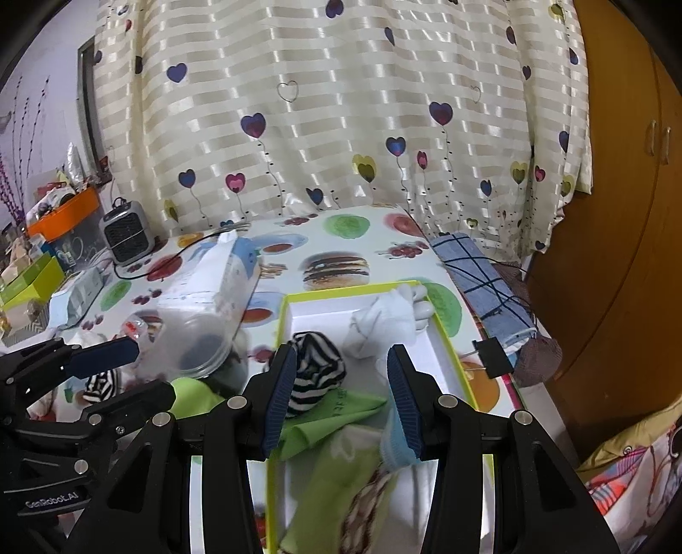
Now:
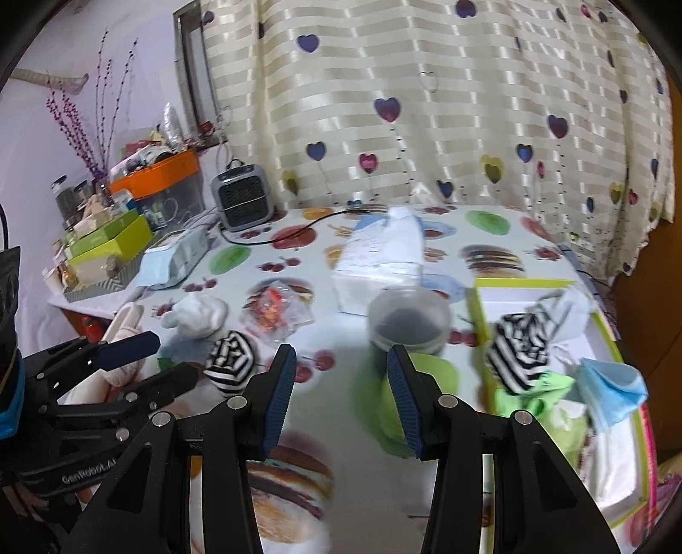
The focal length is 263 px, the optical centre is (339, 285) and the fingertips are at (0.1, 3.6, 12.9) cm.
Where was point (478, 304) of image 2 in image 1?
[284, 321]
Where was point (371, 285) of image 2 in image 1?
[183, 315]
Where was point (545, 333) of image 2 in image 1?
[331, 352]
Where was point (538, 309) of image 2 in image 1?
[352, 320]
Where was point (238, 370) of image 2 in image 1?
[104, 393]
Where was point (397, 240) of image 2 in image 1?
[202, 270]
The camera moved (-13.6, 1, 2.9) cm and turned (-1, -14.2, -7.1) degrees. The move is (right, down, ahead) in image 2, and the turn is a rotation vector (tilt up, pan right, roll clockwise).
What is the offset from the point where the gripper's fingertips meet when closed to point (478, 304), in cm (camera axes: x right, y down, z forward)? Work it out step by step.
Match in image 1: (284, 321)
Lens distortion: too large to triangulate
Estimated depth ~ 24.5 cm
Right of the camera ~ 14.4 cm
Down from the camera ~ 1.9 cm
From the fingertips = (right, down, depth) - fingertips = (14.4, 1.9, 24.5) - (0.1, 3.6, 12.9) = (14.3, -1.7, 11.6) cm
Is that point where the fingertips would close? no
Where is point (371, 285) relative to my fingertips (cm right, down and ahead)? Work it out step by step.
Match in image 1: (183, 315)
Lens distortion: too large to triangulate
Estimated depth ~ 25.3 cm
Right of the camera = (x - centre x) * depth / focal length = (371 - 339) * 25.3 / 263 = 3.1 cm
Down from the camera = (y - centre y) * depth / focal length = (285 - 285) * 25.3 / 263 = 0.0 cm
From the fingertips = (right, down, depth) - fingertips = (3.1, 0.0, 25.3) - (0.1, 3.6, 12.9) = (3.0, -3.6, 12.4) cm
Is that point where the fingertips would close? no
